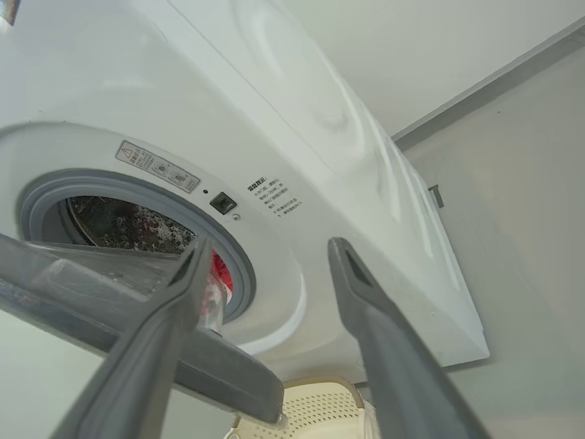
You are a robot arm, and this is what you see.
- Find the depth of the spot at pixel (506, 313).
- Roughly 50.3 cm.
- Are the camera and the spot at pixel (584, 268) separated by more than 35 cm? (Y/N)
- Y.
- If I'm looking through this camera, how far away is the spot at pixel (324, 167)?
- Roughly 29.1 cm.
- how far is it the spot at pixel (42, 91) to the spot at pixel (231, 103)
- Roughly 15.3 cm.
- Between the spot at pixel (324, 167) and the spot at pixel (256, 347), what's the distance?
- Roughly 34.6 cm.
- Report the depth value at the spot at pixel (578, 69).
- Roughly 69.8 cm.
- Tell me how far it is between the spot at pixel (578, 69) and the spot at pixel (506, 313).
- Roughly 59.6 cm.
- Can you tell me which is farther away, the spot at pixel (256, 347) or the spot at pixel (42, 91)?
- The spot at pixel (256, 347).
